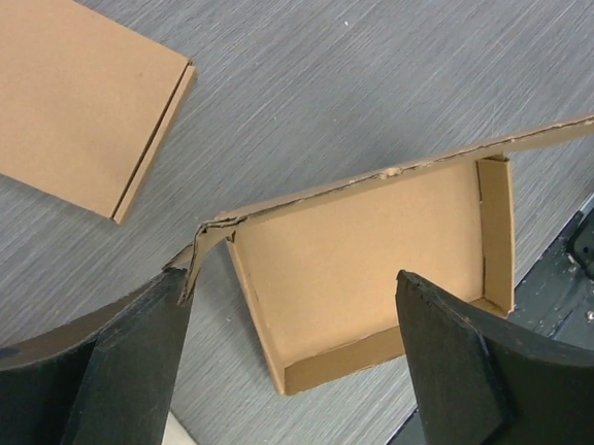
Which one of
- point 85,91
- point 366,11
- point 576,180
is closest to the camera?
point 85,91

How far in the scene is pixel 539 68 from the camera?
0.41m

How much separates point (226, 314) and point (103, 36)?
0.23 meters

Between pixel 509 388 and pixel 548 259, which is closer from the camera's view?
pixel 509 388

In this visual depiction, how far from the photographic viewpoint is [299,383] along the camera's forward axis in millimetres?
313

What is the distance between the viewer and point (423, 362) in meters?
0.12

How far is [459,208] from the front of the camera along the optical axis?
12.67 inches

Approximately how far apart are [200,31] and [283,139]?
0.367 ft

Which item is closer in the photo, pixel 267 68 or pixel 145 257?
pixel 145 257

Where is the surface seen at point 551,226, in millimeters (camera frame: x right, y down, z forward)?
(254, 4, 397)

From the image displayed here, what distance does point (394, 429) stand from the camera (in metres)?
0.35

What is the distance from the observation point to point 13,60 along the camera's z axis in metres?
0.28

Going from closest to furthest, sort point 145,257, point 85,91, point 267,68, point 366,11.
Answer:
point 85,91
point 145,257
point 267,68
point 366,11

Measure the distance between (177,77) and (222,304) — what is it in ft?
0.58

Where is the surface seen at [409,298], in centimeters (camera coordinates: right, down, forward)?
(3.6, 2.4, 12.8)

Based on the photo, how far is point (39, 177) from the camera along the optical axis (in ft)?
0.90

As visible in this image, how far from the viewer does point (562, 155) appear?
406 mm

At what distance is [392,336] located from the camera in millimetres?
335

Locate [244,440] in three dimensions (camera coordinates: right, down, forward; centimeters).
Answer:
(-4.1, 17.4, 32.0)

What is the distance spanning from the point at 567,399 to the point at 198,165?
30.6 centimetres

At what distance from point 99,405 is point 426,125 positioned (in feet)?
1.18

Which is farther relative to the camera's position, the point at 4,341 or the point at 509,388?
the point at 4,341

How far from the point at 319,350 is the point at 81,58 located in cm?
28.2
